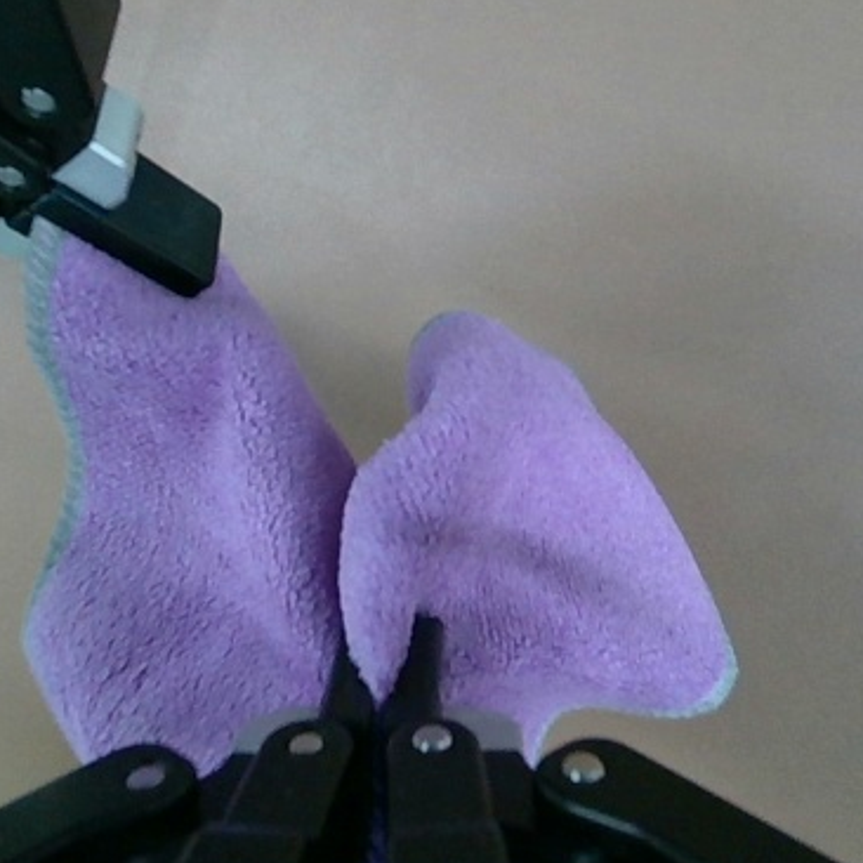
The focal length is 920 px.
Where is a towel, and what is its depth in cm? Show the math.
Location: (225, 548)
Opposite edges: (68, 497), (662, 501)
Apparent size = √((662 − 68)² + (501 − 497)²) = 594 px
Physical size ≈ 11.6 cm
Distance from the camera = focal length × physical size / apparent size = 920 × 11.6 / 594 = 18.0 cm
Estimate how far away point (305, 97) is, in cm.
48.7
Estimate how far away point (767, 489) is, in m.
0.43
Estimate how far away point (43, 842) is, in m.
0.10
